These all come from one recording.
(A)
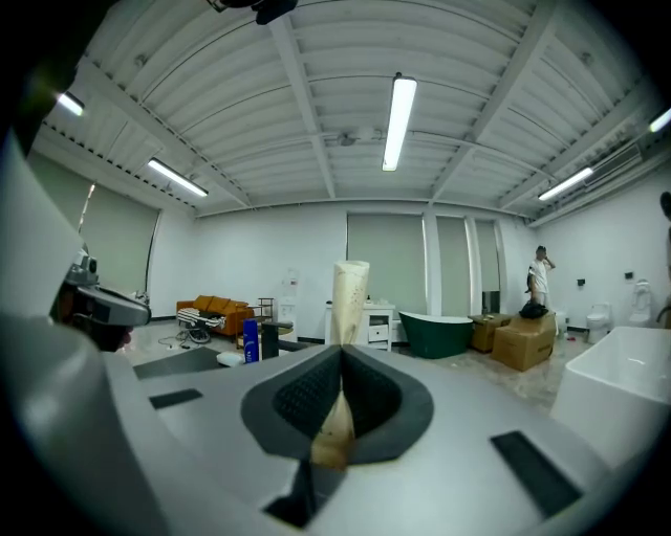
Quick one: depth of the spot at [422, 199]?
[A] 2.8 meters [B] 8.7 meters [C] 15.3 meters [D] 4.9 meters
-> [A] 2.8 meters
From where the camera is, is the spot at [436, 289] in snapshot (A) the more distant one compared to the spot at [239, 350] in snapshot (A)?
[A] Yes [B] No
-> [A] Yes
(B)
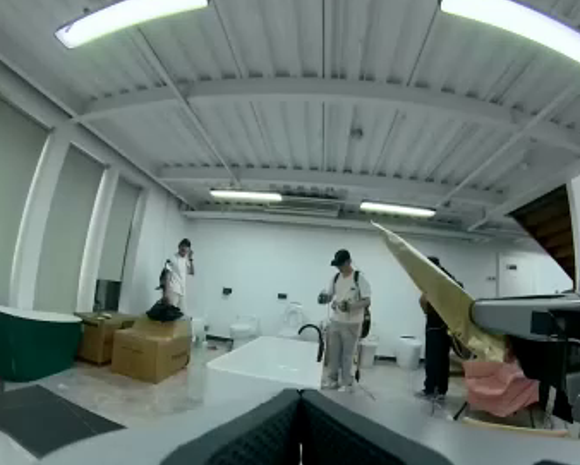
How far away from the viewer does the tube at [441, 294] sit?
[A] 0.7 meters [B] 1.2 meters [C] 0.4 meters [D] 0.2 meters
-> [D] 0.2 meters
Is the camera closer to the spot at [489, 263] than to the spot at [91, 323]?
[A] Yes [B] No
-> [B] No
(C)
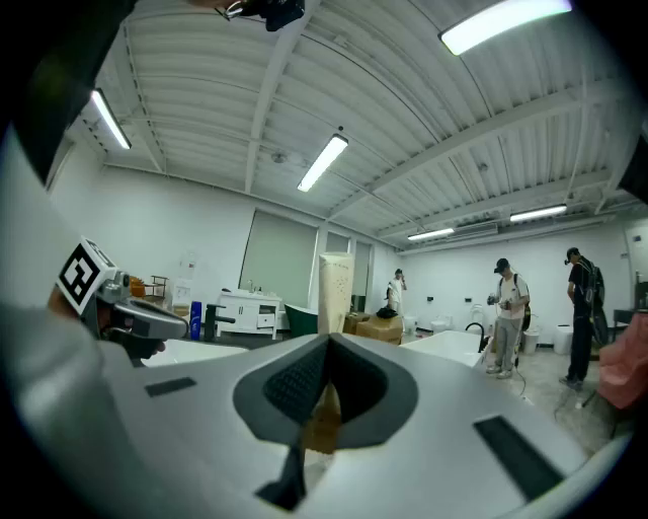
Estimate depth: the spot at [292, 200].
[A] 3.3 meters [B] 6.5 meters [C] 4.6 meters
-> [A] 3.3 meters
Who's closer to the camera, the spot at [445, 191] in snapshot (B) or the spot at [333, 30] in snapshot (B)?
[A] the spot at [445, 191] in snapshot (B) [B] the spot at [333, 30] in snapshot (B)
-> [B] the spot at [333, 30] in snapshot (B)
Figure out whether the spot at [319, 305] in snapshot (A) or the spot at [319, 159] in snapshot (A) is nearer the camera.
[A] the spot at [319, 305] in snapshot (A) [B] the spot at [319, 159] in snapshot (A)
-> [B] the spot at [319, 159] in snapshot (A)
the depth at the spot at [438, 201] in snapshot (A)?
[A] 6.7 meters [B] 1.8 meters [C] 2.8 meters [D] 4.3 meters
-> [C] 2.8 meters
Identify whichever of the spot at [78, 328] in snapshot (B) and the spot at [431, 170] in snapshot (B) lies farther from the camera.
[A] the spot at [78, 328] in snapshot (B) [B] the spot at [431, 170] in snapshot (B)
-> [B] the spot at [431, 170] in snapshot (B)
